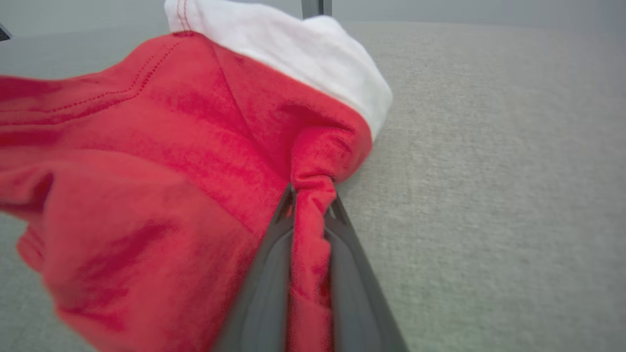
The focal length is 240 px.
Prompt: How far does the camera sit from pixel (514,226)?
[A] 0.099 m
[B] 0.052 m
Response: A

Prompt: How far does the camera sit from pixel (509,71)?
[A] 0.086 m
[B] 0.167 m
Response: B

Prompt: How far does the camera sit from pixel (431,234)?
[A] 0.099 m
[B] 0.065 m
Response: A

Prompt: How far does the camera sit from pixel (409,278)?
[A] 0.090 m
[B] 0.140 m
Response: A

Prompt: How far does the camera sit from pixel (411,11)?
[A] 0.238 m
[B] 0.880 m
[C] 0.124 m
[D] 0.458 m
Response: D

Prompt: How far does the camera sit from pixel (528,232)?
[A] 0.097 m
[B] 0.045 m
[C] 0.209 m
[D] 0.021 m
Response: A

